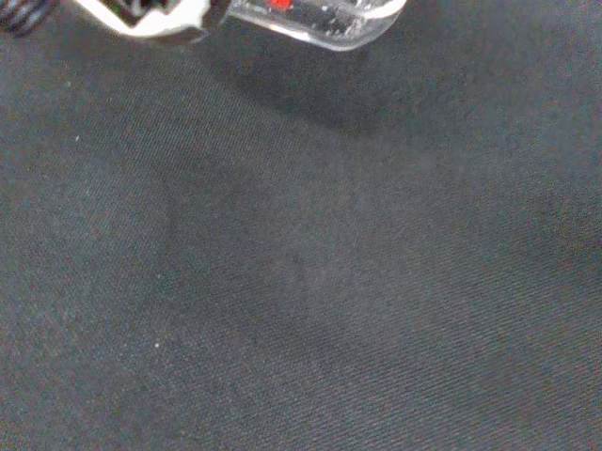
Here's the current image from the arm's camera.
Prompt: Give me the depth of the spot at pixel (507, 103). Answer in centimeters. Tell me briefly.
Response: Close to 15.8 cm.

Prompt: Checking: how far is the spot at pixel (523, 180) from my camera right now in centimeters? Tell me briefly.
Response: Around 15.1 cm.

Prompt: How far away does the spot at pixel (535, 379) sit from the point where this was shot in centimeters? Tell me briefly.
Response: Roughly 13.2 cm.

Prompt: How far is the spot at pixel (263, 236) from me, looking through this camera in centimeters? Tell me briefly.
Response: About 13.7 cm from the camera.

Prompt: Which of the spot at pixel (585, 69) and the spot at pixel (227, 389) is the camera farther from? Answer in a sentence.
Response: It's the spot at pixel (585, 69).

